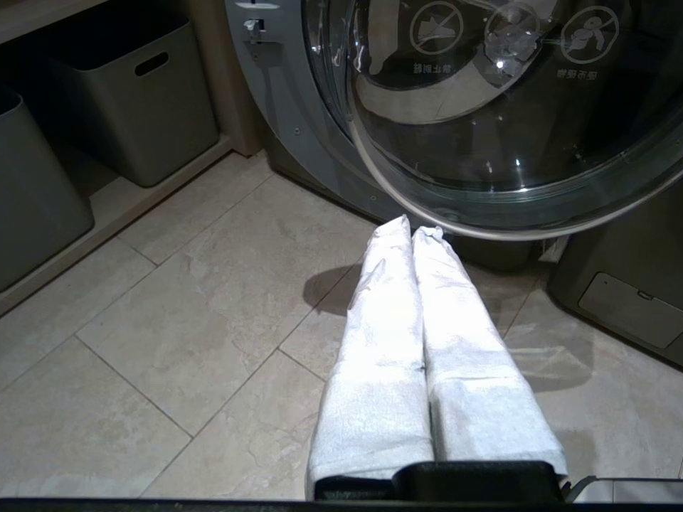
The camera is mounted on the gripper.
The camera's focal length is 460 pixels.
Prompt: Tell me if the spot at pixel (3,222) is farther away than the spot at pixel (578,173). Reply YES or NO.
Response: YES

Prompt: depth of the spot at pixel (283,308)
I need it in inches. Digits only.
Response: 37.1

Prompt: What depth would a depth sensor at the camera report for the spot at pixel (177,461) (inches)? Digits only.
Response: 29.7

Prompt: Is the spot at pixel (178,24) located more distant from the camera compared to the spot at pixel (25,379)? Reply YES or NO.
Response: YES

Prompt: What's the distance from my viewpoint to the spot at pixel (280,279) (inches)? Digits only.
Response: 39.1

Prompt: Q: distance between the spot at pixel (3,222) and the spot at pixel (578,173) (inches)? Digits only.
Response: 37.6

